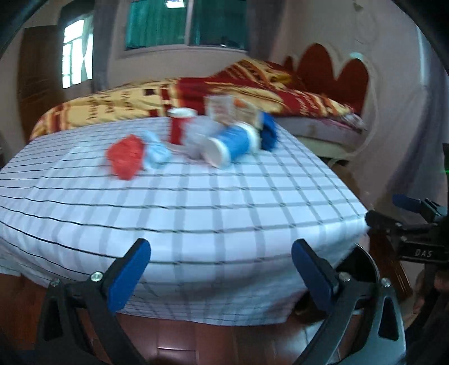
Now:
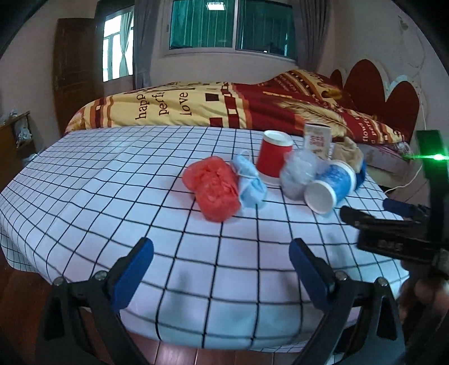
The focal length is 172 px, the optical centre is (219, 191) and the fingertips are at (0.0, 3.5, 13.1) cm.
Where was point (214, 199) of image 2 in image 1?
[122, 163]
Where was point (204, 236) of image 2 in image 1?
[114, 190]
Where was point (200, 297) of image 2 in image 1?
[99, 227]
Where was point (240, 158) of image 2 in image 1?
[147, 132]
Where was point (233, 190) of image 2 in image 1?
[137, 154]
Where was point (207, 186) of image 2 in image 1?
[118, 154]
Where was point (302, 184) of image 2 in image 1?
[197, 144]
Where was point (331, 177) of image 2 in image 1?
[224, 133]
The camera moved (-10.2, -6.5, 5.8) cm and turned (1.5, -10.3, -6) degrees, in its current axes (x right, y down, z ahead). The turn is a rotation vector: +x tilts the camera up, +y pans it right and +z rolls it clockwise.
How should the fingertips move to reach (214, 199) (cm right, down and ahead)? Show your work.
Match in image 1: (122, 163)
Lens distortion: too large to triangulate
Estimated depth ≈ 20.4 cm
Right of the camera = (x − centre x) × depth ÷ focal length = (214 − 219) × 20.4 ÷ 172 = -0.6 cm
Down from the camera = (y − centre y) × depth ÷ focal length = (199 − 191) × 20.4 ÷ 172 = 0.9 cm
Offset = (right, down, depth) − fingertips = (-0.6, 0.9, 20.4) − (0.0, 3.5, 13.1) = (-0.6, -2.6, 7.3) cm
Is that point where the fingertips would close? no
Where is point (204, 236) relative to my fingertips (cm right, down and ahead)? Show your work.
Match in image 1: (114, 190)
Lens distortion: too large to triangulate
Estimated depth ≈ 20.0 cm
Right of the camera ≈ -1.9 cm
Down from the camera ≈ 5.3 cm
Offset = (right, down, depth) − fingertips = (-1.9, 5.3, 20.0) − (0.0, 3.5, 13.1) = (-1.9, 1.8, 6.9) cm
Is that point where the fingertips would close? no
